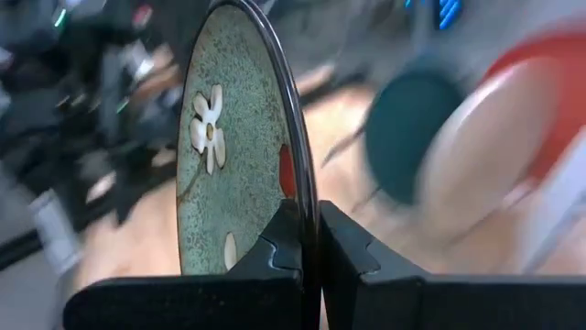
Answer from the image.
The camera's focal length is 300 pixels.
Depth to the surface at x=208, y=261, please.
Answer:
Roughly 192 millimetres from the viewpoint.
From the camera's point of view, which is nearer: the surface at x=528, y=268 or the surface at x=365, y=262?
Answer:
The surface at x=365, y=262, it seems.
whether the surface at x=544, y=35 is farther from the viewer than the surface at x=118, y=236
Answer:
no
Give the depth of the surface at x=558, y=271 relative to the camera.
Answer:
Close to 316 millimetres.
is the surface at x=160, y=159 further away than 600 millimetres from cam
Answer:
no
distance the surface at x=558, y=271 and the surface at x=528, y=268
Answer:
approx 25 millimetres
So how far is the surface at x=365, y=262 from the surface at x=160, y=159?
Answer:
About 321 millimetres.
